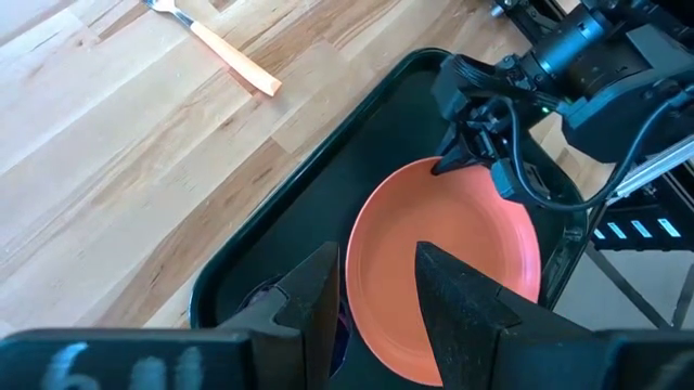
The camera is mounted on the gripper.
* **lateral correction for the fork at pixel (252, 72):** Left
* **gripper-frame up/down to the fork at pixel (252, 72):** 54mm up
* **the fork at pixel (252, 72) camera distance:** 381mm
